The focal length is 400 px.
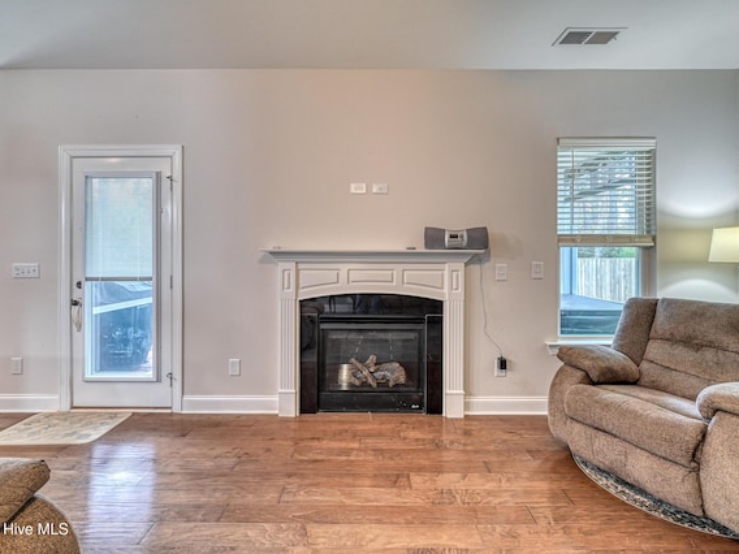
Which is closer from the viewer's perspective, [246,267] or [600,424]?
[600,424]

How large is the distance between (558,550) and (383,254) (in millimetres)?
2037

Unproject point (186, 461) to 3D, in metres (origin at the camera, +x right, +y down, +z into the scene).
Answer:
(-1.08, 1.09, 2.38)

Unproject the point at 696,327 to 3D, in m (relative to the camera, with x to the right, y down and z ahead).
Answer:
(1.96, 0.30, 2.42)

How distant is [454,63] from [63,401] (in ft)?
13.1

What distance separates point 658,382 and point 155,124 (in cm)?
398

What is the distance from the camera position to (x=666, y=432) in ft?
6.02

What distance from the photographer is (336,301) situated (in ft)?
10.4

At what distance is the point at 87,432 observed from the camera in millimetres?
2757

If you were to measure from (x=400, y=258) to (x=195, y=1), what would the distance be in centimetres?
206

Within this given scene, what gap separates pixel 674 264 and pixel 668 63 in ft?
5.03

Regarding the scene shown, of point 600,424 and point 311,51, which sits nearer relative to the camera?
point 600,424

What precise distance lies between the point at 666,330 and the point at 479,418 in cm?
139

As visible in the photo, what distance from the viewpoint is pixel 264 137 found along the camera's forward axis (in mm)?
3177

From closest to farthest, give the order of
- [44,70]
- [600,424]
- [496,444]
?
1. [600,424]
2. [496,444]
3. [44,70]

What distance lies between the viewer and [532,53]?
9.49 feet

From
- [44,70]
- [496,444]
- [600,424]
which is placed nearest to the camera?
[600,424]

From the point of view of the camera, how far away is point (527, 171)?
3196 mm

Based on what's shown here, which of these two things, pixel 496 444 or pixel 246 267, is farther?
pixel 246 267

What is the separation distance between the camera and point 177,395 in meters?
3.17

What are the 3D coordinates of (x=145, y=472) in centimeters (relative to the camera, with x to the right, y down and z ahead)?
(-125, 109, 223)

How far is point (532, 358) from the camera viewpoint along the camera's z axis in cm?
323

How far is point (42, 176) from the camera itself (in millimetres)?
3165
